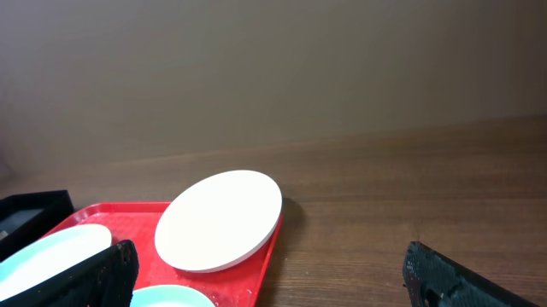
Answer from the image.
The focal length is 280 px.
**Question:** What distance is the cream plate located at (220, 219) from the camera at?
**Answer:** 41.6 centimetres

**Question:** Locate a red tray with one point.
**Answer:** (111, 217)

**Question:** What's the distance to the spot at pixel (273, 234) from the camera position?
**Answer:** 35.1 centimetres

